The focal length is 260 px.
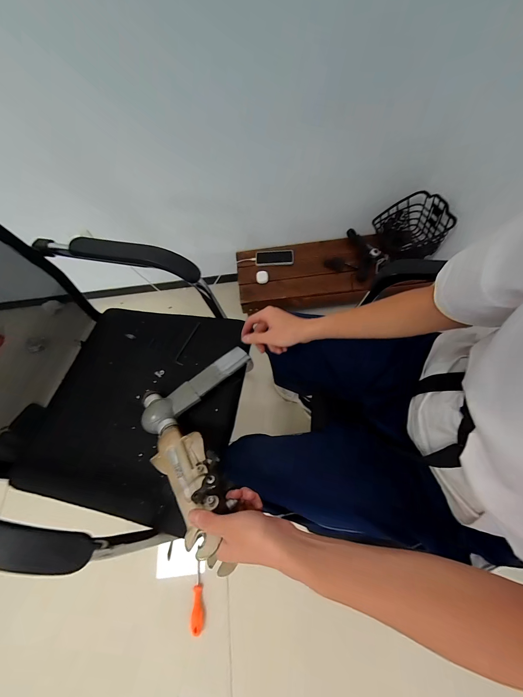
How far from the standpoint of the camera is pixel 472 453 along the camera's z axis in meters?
0.31

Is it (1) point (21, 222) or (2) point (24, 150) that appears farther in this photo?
(1) point (21, 222)

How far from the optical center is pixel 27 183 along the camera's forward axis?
0.83m

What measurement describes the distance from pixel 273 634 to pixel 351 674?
0.736ft

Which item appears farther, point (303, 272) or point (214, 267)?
point (214, 267)

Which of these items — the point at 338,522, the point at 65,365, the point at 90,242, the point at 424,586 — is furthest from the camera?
the point at 65,365

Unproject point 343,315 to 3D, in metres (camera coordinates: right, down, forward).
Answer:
(0.139, -0.055, 0.434)

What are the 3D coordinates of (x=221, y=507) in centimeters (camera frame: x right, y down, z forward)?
(-5.4, 21.6, 34.7)

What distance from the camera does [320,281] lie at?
1096 millimetres

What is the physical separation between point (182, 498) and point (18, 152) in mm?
1067

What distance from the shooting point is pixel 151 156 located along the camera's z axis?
73.4 cm

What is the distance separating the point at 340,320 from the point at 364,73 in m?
0.30

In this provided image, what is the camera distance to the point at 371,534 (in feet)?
1.36

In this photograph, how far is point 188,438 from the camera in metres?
0.44

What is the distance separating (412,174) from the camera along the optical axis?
0.62 meters

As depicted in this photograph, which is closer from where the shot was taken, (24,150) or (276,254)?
(24,150)

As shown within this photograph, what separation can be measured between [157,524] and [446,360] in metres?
0.60

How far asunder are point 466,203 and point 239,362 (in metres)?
0.73

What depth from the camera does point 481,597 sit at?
235mm

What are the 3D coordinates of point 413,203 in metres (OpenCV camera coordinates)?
(0.591, -0.564, 0.995)

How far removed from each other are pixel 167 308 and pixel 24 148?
2.290ft

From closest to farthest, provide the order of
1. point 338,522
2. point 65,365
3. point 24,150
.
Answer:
1. point 338,522
2. point 24,150
3. point 65,365

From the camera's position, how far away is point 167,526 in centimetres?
48.3
